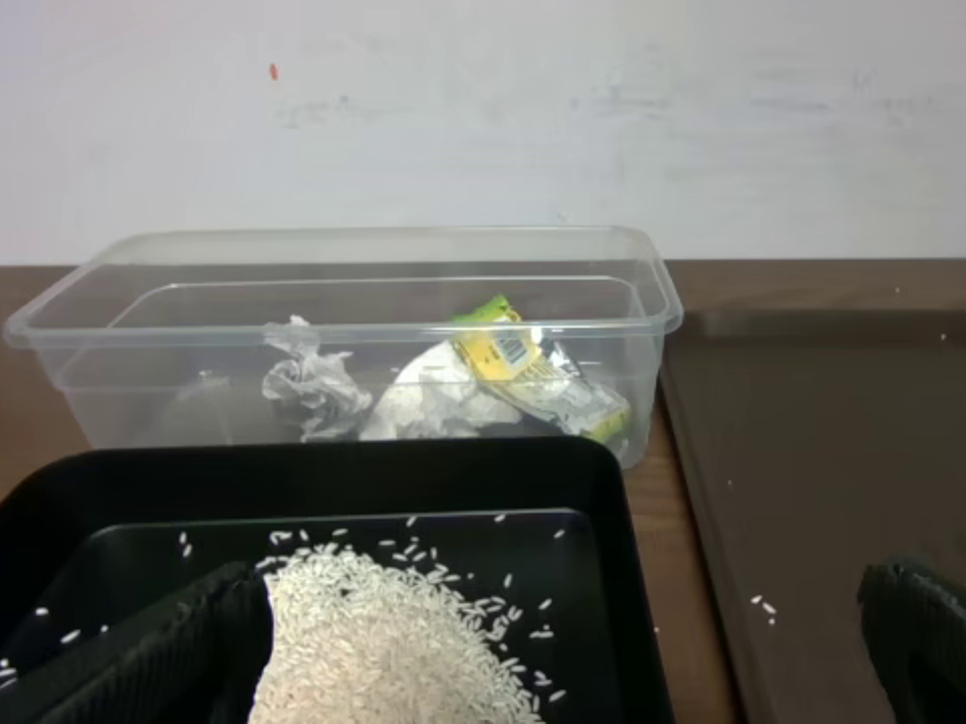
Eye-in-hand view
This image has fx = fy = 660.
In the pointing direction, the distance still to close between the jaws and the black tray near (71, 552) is 6.5 inches.
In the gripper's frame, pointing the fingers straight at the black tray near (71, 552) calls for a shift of 9.2 inches left and 5.7 inches down.
